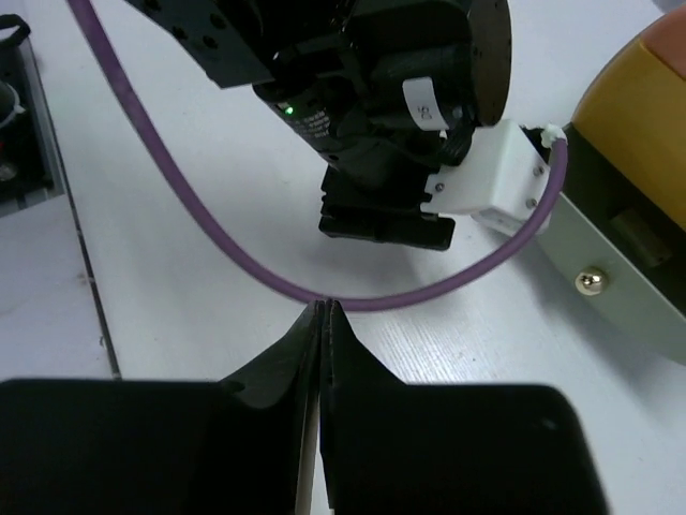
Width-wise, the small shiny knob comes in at 0.02 meters.
